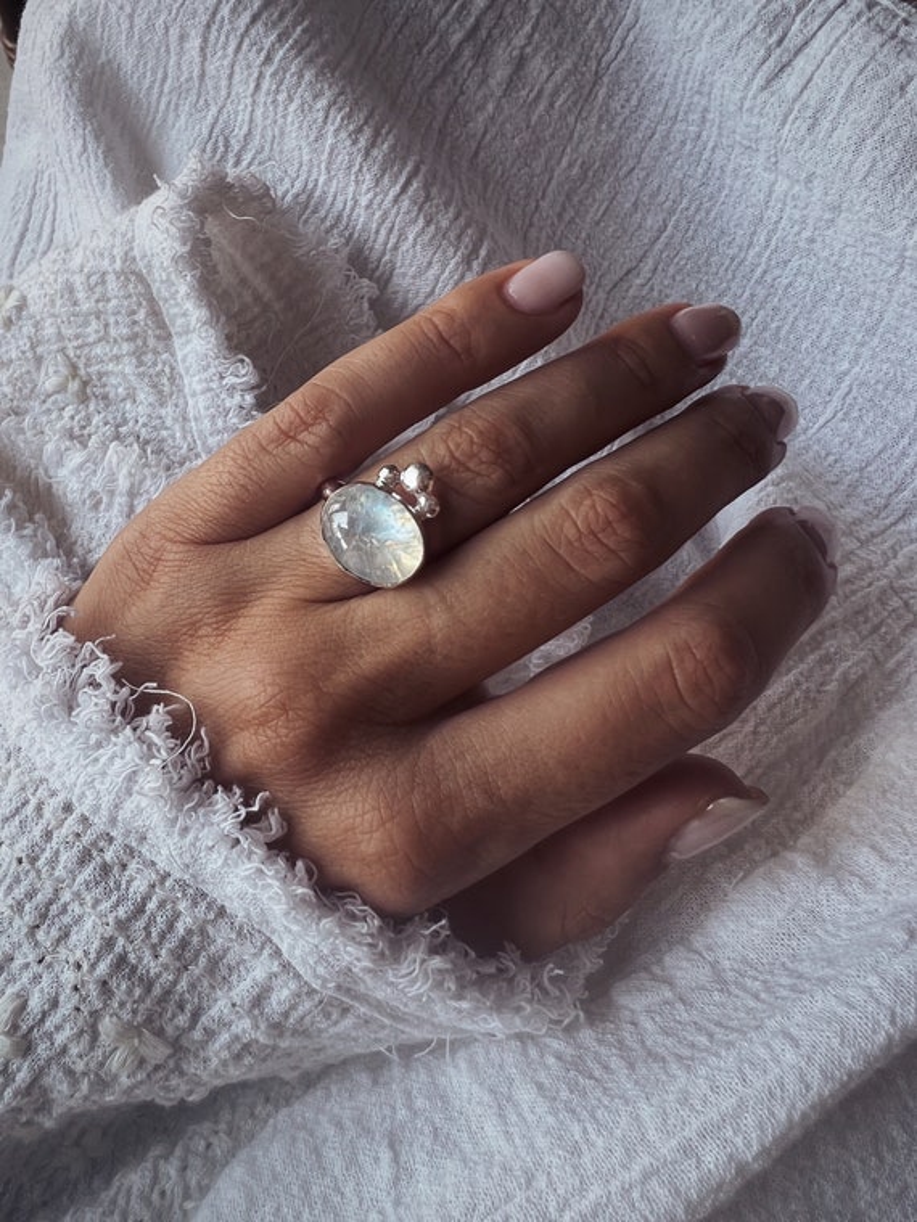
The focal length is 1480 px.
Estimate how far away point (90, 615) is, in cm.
26.1
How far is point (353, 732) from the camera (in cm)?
24.9
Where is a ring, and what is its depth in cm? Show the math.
Position in the image: (380, 523)
Edge pixels: (349, 573), (417, 463)
Span in the image = sqrt((417 - 349)**2 + (573 - 463)**2) = 129 px
Actual span ~ 2.1 cm
Depth = focal length * actual span / span in the image = 1480 * 2.1 / 129 = 24.1 cm
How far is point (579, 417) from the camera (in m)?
0.250
